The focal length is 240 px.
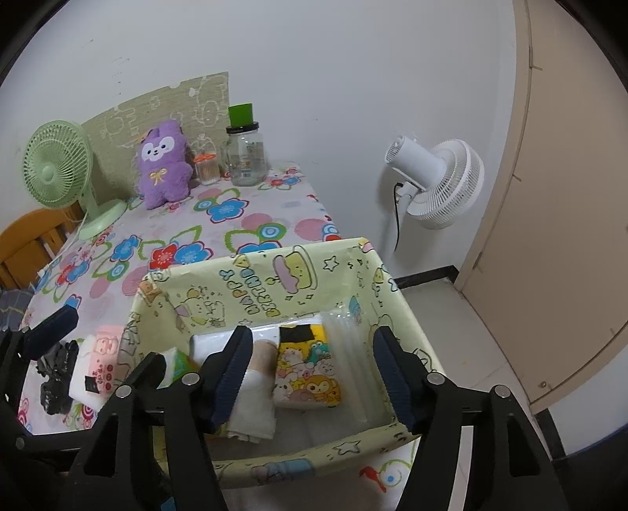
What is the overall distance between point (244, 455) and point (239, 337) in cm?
12.8

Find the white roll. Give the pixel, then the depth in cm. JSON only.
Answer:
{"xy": [255, 397], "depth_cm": 17.2}

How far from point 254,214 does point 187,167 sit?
0.789 ft

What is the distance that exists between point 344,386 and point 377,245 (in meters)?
0.820

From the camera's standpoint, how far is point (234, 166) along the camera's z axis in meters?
0.476

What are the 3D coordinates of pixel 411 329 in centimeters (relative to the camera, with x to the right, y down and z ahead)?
(6.0, 3.7, 13.5)

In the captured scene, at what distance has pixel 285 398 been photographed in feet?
0.529

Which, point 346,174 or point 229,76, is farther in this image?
point 346,174

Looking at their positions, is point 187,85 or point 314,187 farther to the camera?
point 314,187

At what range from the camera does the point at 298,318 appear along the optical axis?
0.755 ft

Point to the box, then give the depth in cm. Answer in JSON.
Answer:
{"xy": [275, 291], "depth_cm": 20.5}

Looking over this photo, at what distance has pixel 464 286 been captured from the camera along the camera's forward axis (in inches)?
44.85

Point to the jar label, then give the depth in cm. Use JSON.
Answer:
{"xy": [247, 157], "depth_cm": 46.4}

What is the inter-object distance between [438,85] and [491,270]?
0.846 meters

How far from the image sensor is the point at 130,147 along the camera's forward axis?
1.500 ft

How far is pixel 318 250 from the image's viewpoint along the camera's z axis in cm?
19.2

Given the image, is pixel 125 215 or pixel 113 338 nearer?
pixel 113 338

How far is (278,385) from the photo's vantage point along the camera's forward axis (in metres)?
0.170

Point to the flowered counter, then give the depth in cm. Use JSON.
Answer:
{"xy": [220, 220], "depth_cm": 40.5}

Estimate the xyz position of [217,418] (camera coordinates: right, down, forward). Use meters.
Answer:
(-0.032, 0.050, 0.065)

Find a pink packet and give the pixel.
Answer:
[100, 364]

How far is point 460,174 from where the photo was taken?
476 mm
